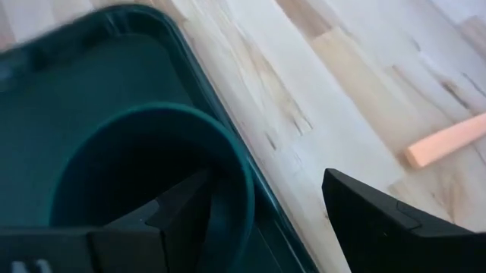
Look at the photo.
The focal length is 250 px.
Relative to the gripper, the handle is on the right.
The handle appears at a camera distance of nineteen centimetres.
